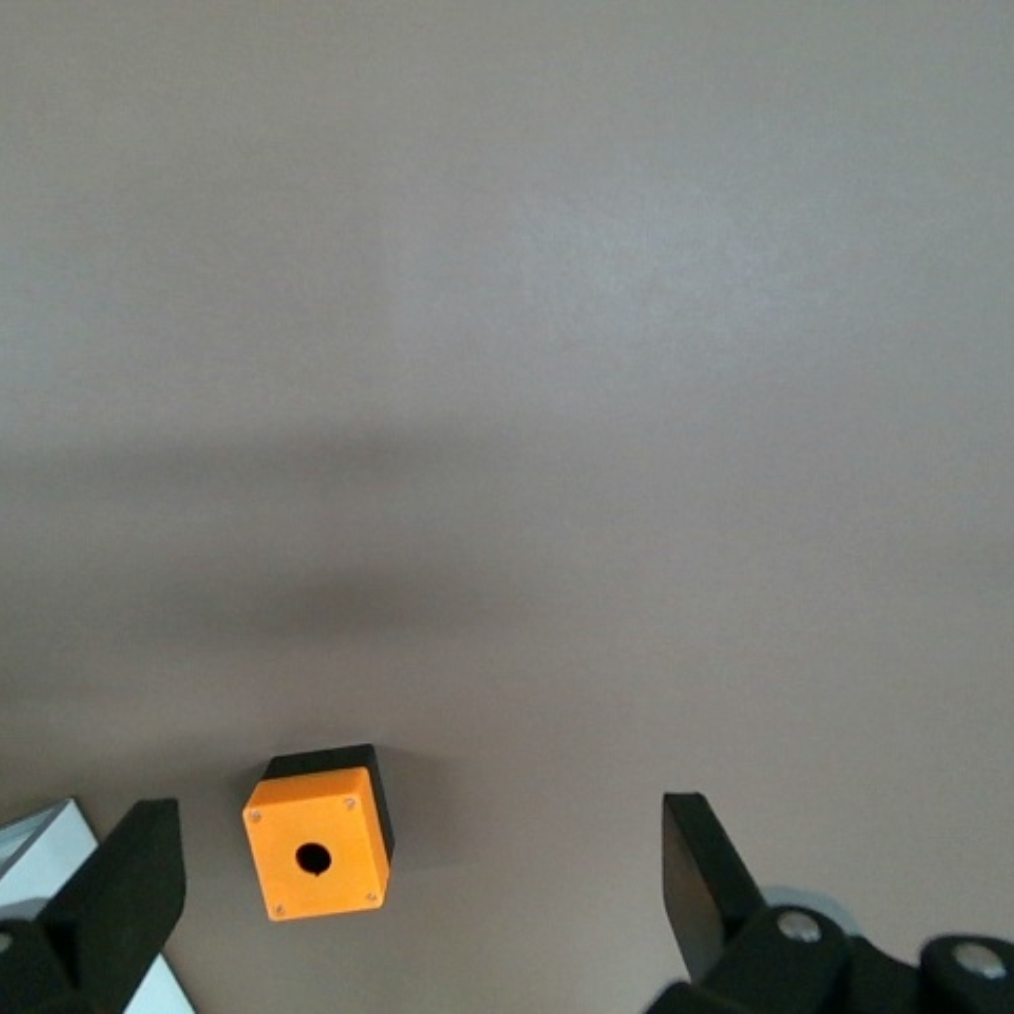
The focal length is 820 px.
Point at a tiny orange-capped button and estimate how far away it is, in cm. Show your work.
Pixel: (317, 822)
Endpoints: (308, 754), (328, 913)
Size in pixels = √((328 - 308)² + (913 - 754)²) = 160 px
Physical size ≈ 9.7 cm
Depth = focal length · physical size / size in pixels = 820 · 9.7 / 160 = 49.7 cm
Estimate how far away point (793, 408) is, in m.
0.493
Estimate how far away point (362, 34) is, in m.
0.460
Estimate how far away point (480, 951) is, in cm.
57.4
